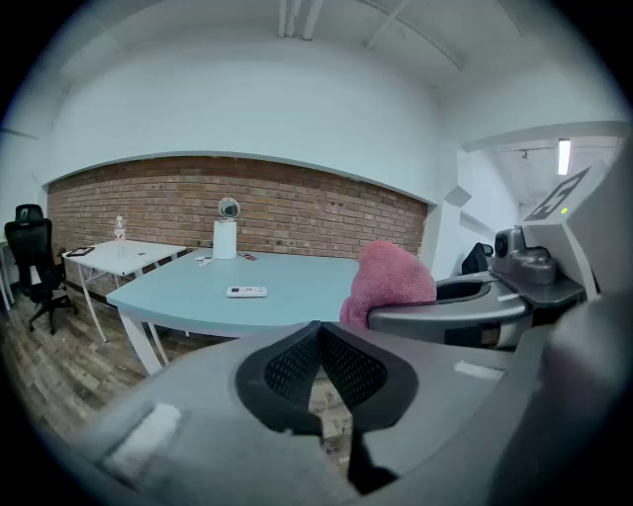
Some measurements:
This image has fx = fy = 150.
Q: the depth at the spot at pixel column 429, row 170? Tell me briefly.
A: Looks like 118.6 cm.
Q: Camera-to-cloth range? Tell me briefly.
A: 10.6 cm.
